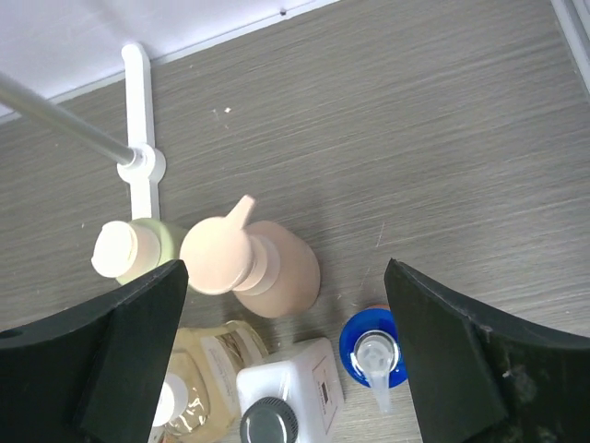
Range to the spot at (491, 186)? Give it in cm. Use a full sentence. The estimated depth of the spot at (491, 186) from the camera is 37.7 centimeters.
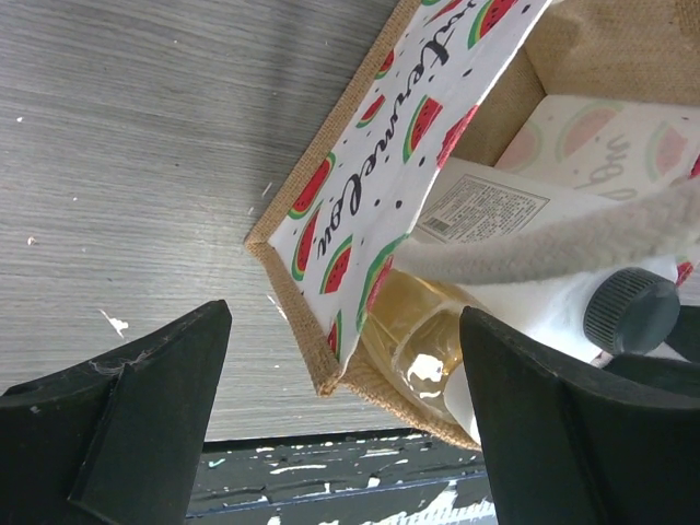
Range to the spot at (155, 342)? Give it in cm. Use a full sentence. The estimated depth of the spot at (155, 342) from the camera is 10.3 centimeters.
